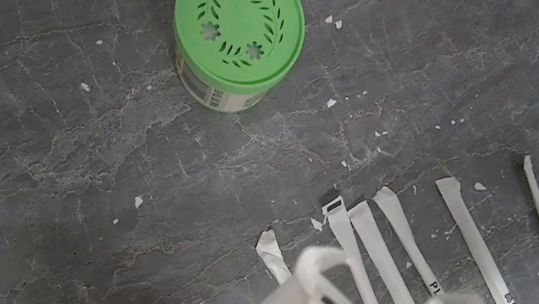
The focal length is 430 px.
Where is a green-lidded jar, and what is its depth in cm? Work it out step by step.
Location: (238, 22)
Opposite edges: (175, 31), (303, 31)
Size in pixels = 303 - 175 = 128 px
Real size ≈ 6.7 cm
Distance from the camera = focal length × real size / size in pixels = 430 × 6.7 / 128 = 22.5 cm
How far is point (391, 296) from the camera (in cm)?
27.9
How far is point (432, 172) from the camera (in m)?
0.295
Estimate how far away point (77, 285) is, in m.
0.238
